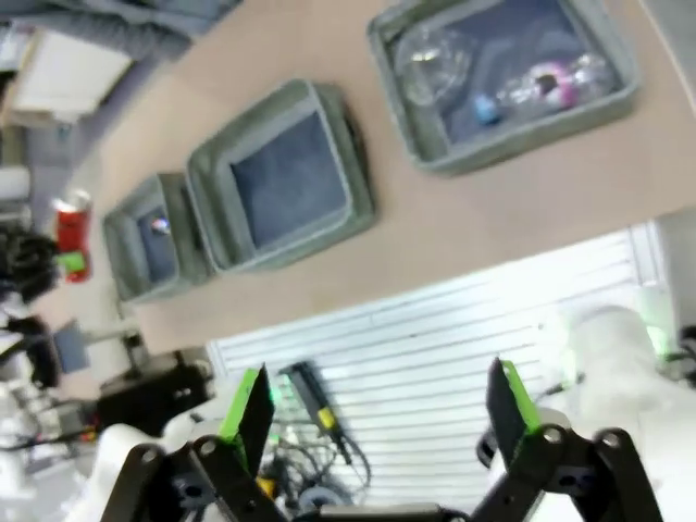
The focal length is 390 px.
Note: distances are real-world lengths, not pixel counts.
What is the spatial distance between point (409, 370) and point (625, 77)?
599 millimetres

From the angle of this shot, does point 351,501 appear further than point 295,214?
Yes

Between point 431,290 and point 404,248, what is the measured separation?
168 millimetres

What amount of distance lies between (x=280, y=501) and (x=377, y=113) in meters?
0.985

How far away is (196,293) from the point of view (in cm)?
79.1

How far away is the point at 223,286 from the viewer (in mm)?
743

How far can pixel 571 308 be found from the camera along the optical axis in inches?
22.01

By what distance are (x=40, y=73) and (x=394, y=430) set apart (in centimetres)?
284.9

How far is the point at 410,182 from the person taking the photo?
52.2 centimetres

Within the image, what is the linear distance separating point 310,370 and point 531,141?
2.126 feet

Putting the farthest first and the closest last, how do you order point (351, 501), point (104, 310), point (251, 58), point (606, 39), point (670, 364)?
point (104, 310)
point (351, 501)
point (251, 58)
point (670, 364)
point (606, 39)

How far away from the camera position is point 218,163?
2.214 ft

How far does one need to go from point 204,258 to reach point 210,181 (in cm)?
15.3

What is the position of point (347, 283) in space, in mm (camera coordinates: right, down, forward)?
(3, 19, 600)

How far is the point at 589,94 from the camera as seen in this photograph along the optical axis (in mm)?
342

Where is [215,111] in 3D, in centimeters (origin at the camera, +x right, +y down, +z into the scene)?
(-24.6, -30.3, 69.2)

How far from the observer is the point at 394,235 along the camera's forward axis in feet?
1.800

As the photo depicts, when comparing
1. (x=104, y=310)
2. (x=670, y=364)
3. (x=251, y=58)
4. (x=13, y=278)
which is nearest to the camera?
(x=13, y=278)

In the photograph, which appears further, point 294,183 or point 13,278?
point 294,183

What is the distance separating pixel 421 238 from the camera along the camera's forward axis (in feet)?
1.732

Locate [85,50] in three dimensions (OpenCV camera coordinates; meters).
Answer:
(-1.701, -1.442, 1.924)

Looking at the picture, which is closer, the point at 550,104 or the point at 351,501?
the point at 550,104

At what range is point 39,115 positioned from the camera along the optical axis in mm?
2558
